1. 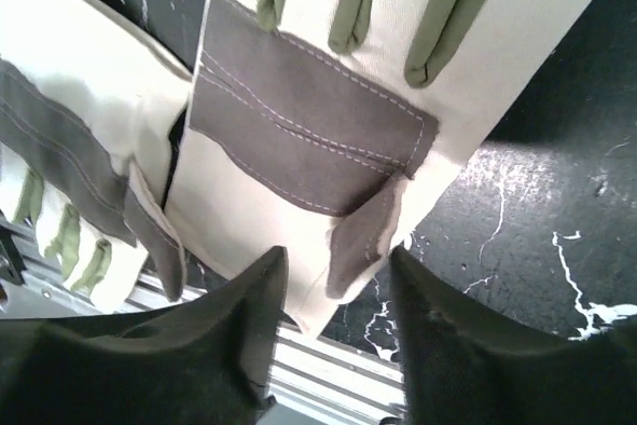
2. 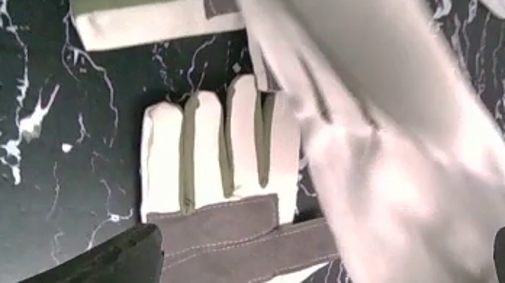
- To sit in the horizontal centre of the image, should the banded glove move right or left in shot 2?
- left
